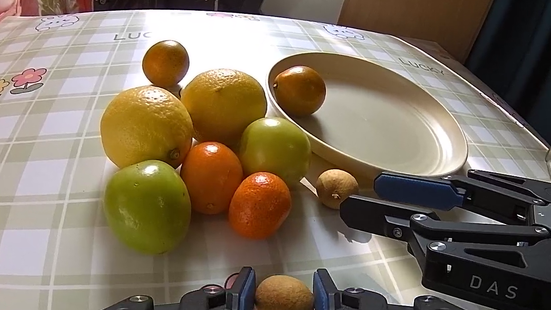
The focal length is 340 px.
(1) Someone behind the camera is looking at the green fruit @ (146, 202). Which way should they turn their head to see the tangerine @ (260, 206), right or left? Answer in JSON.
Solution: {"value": "right"}
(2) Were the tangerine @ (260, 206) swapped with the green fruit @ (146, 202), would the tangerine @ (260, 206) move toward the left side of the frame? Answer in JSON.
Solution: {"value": "yes"}
